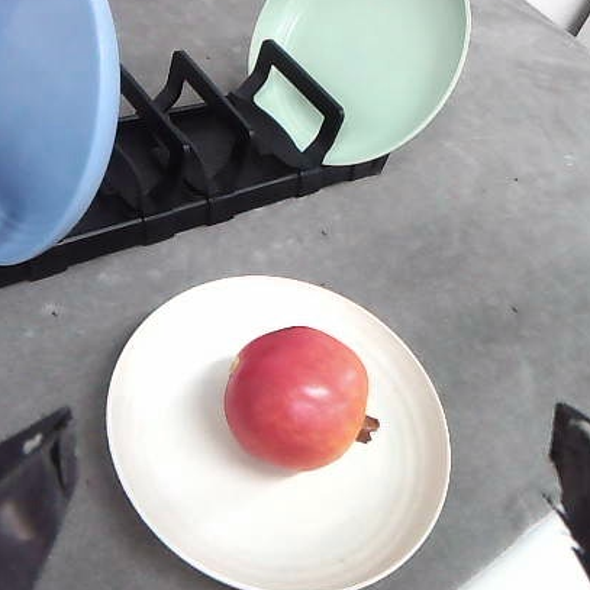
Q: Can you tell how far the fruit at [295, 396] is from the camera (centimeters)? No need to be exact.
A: Approx. 34 cm
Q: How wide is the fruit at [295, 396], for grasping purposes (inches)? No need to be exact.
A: Approx. 3 in
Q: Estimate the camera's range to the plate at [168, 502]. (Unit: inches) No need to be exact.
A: Approx. 14 in
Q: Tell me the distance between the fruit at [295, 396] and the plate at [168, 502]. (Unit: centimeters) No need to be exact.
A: Approx. 9 cm
